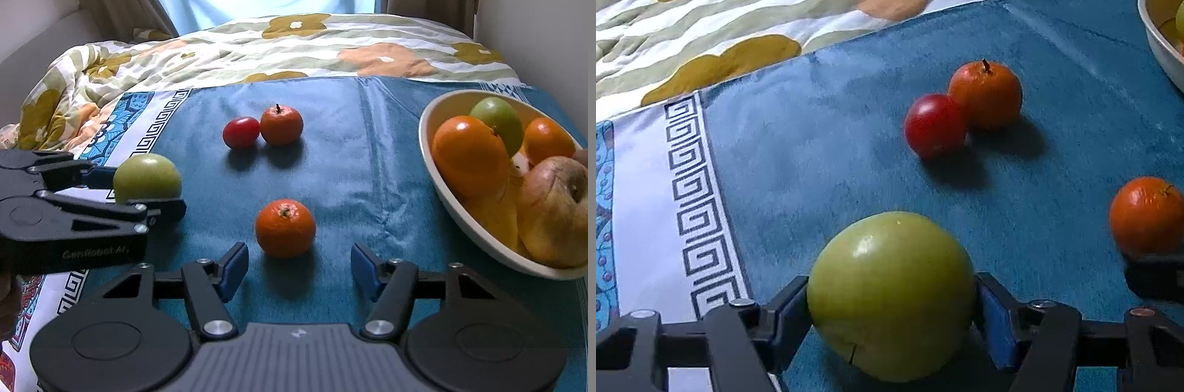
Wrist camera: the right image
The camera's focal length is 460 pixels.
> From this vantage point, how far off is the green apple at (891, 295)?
Around 12.1 centimeters
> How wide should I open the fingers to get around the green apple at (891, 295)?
Around 5.1 centimeters
